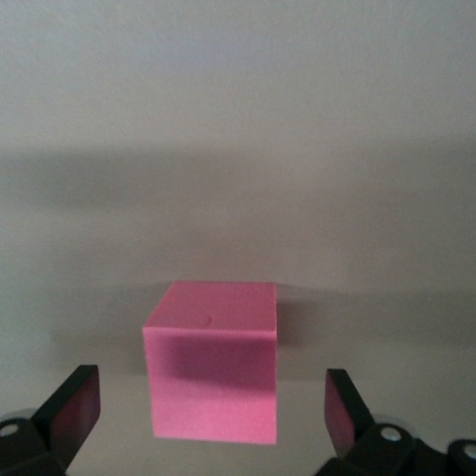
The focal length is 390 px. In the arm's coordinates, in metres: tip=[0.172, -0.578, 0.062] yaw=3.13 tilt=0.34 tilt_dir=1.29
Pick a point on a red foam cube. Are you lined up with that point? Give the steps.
Red foam cube: at (210, 373)
Spot straight below the gripper: (214, 380)
Error right in the picture: about -0.001 m
Error up in the picture: about 0.004 m
Picture right, in the arm's axes = (cos(yaw), sin(yaw)) = (cos(3.13), sin(3.13)) = (-1.000, 0.012)
Picture up, in the arm's axes = (-sin(yaw), cos(yaw)) = (-0.012, -1.000)
Move = error right * picture right + error up * picture up = -0.001 * (-1.000, 0.012) + 0.004 * (-0.012, -1.000) = (0.001, -0.004) m
Goal = tip + move = (0.172, -0.578) + (0.001, -0.004) = (0.173, -0.582) m
Distance to move = sqrt(0.001^2 + (-0.004)^2) = 0.004 m
Lined up (within 0.02 m)? 0.004 < 0.02, so yes
